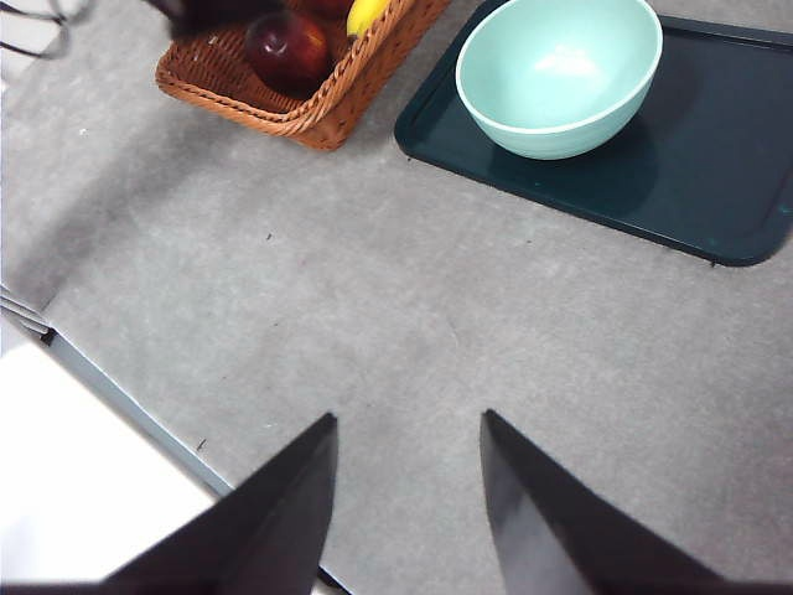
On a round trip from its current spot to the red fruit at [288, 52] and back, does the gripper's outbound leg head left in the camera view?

yes

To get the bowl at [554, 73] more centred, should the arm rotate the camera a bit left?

no

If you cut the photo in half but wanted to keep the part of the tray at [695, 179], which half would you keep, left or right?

right

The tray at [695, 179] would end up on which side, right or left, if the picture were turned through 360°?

right

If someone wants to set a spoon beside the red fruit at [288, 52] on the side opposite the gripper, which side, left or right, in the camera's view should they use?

left

